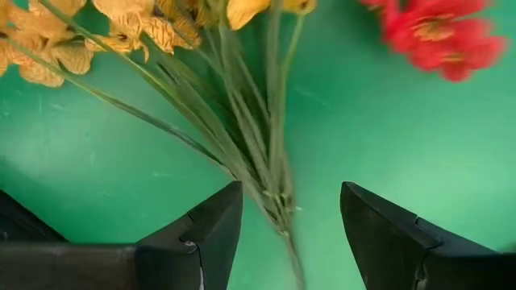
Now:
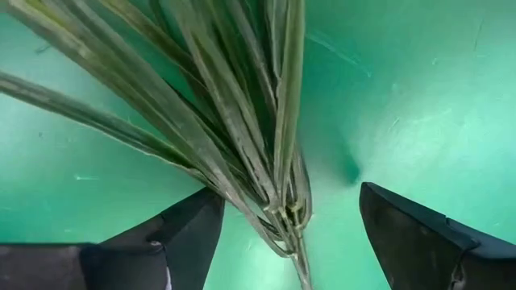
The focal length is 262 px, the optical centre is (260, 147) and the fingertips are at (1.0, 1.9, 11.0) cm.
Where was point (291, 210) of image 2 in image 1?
[283, 197]
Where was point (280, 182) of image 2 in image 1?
[276, 176]
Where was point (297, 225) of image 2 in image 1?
[287, 209]
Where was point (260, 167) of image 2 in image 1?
[262, 163]
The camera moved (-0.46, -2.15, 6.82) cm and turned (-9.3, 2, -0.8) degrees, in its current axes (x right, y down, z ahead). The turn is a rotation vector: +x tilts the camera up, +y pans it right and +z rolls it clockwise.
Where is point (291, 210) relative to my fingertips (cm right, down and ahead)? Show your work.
Same point in image 1: (283, 197)
Lens distortion: small
With the camera's turn undone = (283, 197) rotated by (9.3, -2, 0.8) degrees = (273, 154)
Parallax in y = 154 − 210 = -56 px
Pixels from centre = 154 − 147 = 7 px
Depth = (focal length × move down − pixels from centre × move ahead) / parallax = (262 × (-2.15) − 7 × 6.82) / (-56) = (-563.3 − 47.74) / (-56) = -611.04 / (-56) = 10.9 cm
Right of the camera = (x − centre x) × depth / focal length = (291 − 260) × 10.9 / 262 = 1.3 cm
Down from the camera = (y − centre y) × depth / focal length = (210 − 147) × 10.9 / 262 = 2.6 cm
From the fingertips = (right, down, depth) − fingertips = (1.3, 2.6, 10.9) − (1.0, 1.9, 11.0) = (0.3, 0.7, -0.1) cm
Is that point where the fingertips would close? yes
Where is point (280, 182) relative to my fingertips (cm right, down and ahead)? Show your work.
Same point in image 1: (276, 176)
Lens distortion: small
With the camera's turn undone = (276, 176) rotated by (9.3, -2, 0.8) degrees = (267, 133)
Parallax in y = 133 − 182 = -49 px
Pixels from centre = 133 − 147 = -14 px
Depth = (focal length × move down − pixels from centre × move ahead) / parallax = (262 × (-2.15) − (-14) × 6.82) / (-49) = (-563.3 − (-95.48)) / (-49) = -467.82 / (-49) = 9.5 cm
Right of the camera = (x − centre x) × depth / focal length = (280 − 260) × 9.5 / 262 = 0.7 cm
Down from the camera = (y − centre y) × depth / focal length = (182 − 147) × 9.5 / 262 = 1.3 cm
From the fingertips = (right, down, depth) − fingertips = (0.7, 1.3, 9.5) − (1.0, 1.9, 11.0) = (-0.3, -0.6, -1.5) cm
Is that point where the fingertips would close? maybe
